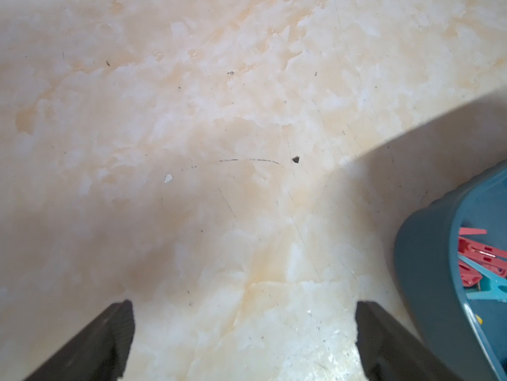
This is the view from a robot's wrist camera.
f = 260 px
### how far in front of the tool tip is the red clothespin at pixel (485, 254), along the approach
Reply in plain English.
Ignoring sideways offset, the red clothespin at pixel (485, 254) is ahead of the fingertips along the approach axis by 8.5cm.

### Determine whether the red clothespin at pixel (485, 254) is positioned to the right of the gripper in the frame. Yes or no?
yes

